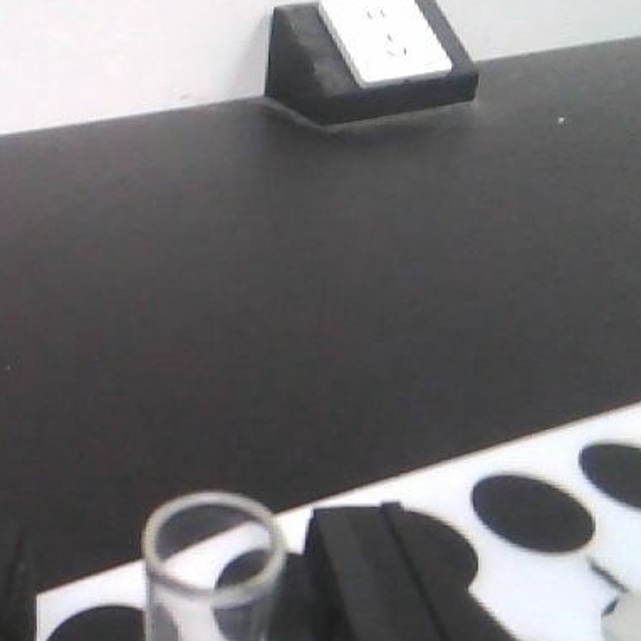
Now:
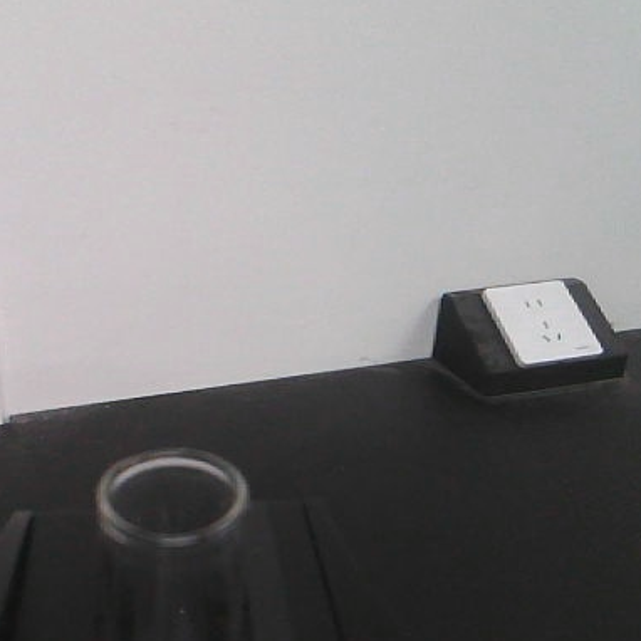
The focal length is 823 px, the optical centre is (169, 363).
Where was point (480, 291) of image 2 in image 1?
[316, 2]
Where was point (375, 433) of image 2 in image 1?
[196, 168]
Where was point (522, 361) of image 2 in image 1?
[364, 80]
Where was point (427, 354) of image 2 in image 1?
[259, 91]
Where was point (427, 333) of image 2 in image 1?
[257, 62]
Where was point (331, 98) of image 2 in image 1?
out of view
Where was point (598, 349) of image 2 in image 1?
[447, 65]
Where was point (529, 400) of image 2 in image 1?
[373, 127]
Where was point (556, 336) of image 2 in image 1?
[401, 51]
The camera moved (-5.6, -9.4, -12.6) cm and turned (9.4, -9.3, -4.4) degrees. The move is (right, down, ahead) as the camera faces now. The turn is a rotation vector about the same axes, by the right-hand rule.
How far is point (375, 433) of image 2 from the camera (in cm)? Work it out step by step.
In image 1: (196, 168)
Lens distortion: small
Without the rotation = (196, 168) rotated by (-9.4, 9.3, 4.4) degrees = (339, 312)
Parallax in y = 312 - 433 = -121 px
Pixels from centre = 312 - 363 = -51 px
Depth = (focal length × move down - pixels from centre × move ahead) / parallax = (823 × (-9.4) - (-51) × (-12.6)) / (-121) = (-7736.2 - 642.6) / (-121) = -8378.8 / (-121) = 69.2 cm
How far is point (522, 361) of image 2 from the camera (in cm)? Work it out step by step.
In image 1: (364, 80)
Lens distortion: small
Without the rotation = (364, 80) rotated by (-9.4, 9.3, 4.4) degrees = (518, 234)
Parallax in y = 234 - 361 = -127 px
Pixels from centre = 234 - 363 = -129 px
Depth = (focal length × move down - pixels from centre × move ahead) / parallax = (823 × (-9.4) - (-129) × (-12.6)) / (-127) = (-7736.2 - 1625.4) / (-127) = -9361.6 / (-127) = 73.7 cm
